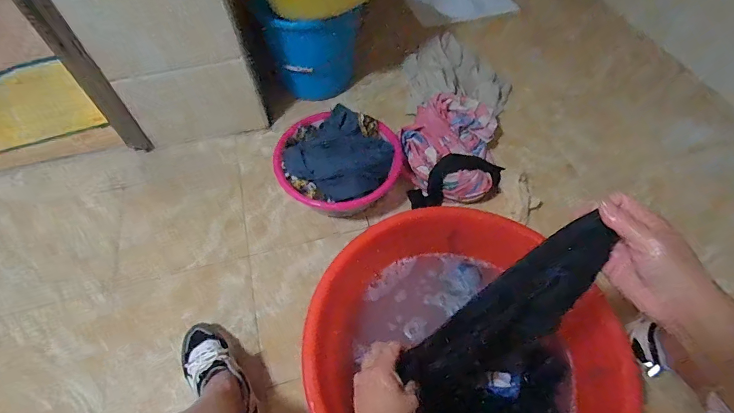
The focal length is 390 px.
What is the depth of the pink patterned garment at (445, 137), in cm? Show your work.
Edges: (448, 93), (449, 200)
Actual size: about 29.1 cm
Apparent size = sqrt((449 - 448)^2 + (200 - 93)^2) = 107 px
Distance from the camera = focal length * actual size / apparent size = 390 * 29.1 / 107 = 106.1 cm
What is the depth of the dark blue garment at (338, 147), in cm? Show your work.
Edges: (292, 183), (373, 120)
Actual size: about 25.7 cm
Apparent size = sqrt((373 - 292)^2 + (183 - 120)^2) = 103 px
Distance from the camera = focal length * actual size / apparent size = 390 * 25.7 / 103 = 97.3 cm
